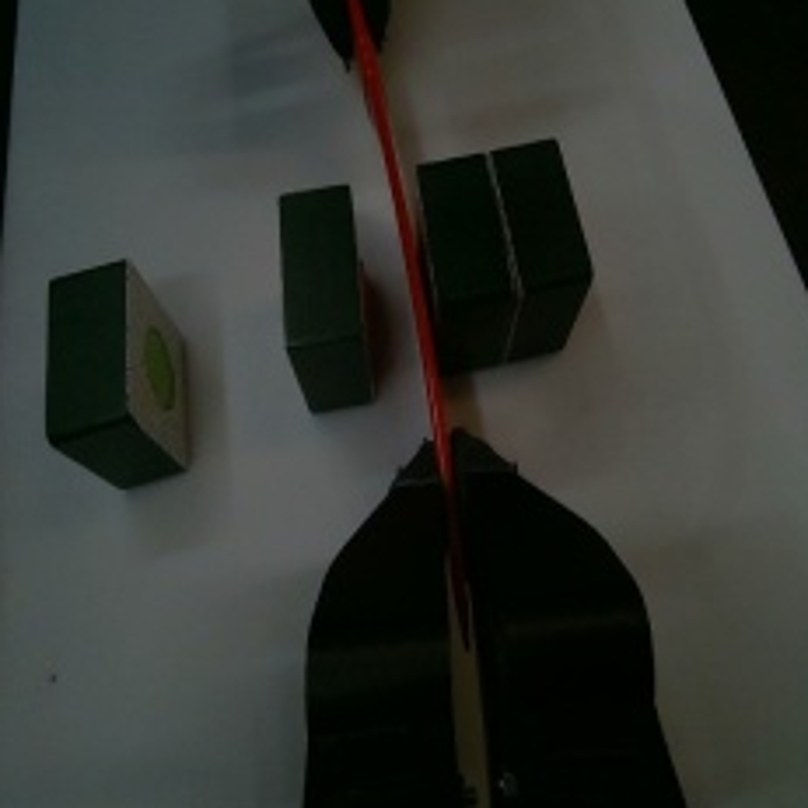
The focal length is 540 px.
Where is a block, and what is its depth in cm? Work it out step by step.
Pixel: (113, 386)
Edges: (47, 376), (183, 376)
Size in the image = 183 - 47 = 136 px
Physical size ≈ 3.8 cm
Depth = focal length × physical size / size in the image = 540 × 3.8 / 136 = 15.1 cm
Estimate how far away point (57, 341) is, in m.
0.143
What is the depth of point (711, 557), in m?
0.159
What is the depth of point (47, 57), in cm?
21.7
